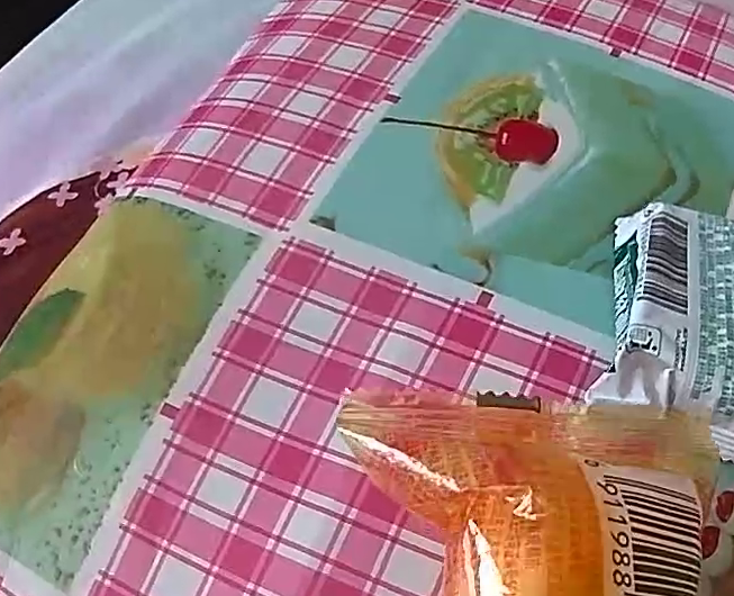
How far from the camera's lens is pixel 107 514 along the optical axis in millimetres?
166

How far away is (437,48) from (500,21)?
2.9 centimetres

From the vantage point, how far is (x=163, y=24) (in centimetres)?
29.4

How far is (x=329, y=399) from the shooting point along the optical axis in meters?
0.176

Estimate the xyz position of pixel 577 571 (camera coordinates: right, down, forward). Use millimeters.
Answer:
(28, 36, 84)

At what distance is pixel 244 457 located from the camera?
0.556 feet

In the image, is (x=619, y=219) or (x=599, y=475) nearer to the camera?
(x=599, y=475)

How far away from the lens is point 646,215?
173 mm

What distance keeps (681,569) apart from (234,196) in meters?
0.173

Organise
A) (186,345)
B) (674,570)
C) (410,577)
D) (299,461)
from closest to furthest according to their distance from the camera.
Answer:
(674,570)
(410,577)
(299,461)
(186,345)

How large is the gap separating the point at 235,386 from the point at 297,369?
0.056ft

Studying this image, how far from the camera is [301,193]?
214 mm

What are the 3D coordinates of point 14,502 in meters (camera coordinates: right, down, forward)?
(-0.102, 0.048, 0.171)

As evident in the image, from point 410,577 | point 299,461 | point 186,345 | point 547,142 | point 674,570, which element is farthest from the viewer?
point 547,142

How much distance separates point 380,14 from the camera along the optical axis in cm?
25.5

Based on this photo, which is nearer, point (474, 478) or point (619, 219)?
point (474, 478)

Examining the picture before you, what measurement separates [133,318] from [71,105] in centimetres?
12.5

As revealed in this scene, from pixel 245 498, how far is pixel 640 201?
0.143 meters

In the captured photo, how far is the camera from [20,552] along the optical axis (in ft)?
0.534

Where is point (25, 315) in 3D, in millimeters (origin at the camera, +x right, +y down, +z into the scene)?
(-111, -1, 206)

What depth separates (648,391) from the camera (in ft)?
0.487

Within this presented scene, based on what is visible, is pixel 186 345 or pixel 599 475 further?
pixel 186 345
